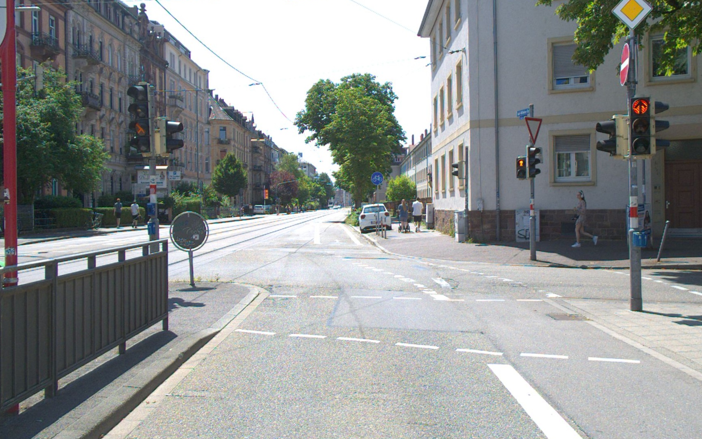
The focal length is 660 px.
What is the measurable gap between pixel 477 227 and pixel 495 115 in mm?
3790

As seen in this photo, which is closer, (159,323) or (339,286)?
(159,323)

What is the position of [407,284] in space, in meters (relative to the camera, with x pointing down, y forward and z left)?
(1.19, 12.75, -1.10)

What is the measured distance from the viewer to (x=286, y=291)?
1171cm

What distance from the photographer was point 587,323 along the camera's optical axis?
8.82 m

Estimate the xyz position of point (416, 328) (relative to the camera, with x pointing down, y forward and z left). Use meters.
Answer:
(1.32, 8.43, -0.83)

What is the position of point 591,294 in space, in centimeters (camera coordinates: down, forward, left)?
(125, 1146, -421)

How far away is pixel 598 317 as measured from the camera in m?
9.29

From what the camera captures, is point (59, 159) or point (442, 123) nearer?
point (442, 123)

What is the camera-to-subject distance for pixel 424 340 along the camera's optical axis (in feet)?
25.3

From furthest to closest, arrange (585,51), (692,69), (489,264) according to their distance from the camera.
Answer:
(692,69), (489,264), (585,51)

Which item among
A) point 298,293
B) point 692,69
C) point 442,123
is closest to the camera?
point 298,293

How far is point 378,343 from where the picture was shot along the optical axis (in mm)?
7472

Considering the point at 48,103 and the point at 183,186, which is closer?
the point at 48,103

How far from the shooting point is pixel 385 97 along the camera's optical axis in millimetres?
63207

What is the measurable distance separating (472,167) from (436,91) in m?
10.4

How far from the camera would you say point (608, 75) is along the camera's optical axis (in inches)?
844

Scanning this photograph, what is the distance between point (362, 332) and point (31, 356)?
14.1 ft

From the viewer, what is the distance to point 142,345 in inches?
263

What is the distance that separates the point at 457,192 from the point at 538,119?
5.22 meters

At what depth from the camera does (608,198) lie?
70.7 feet

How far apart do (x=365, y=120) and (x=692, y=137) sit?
33327 millimetres

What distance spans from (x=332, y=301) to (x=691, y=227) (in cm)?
1547
